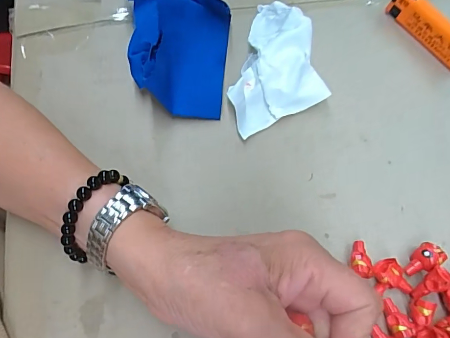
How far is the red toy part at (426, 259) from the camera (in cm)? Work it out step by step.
Edges: (405, 271), (445, 252)
Real size: about 3.0 cm
Size in the image = sqrt((445 - 405)^2 + (271 - 252)^2) = 44 px
Focal length: about 370 px
Distance from the camera = focal length * real size / size in the image = 370 * 3.0 / 44 = 25.2 cm
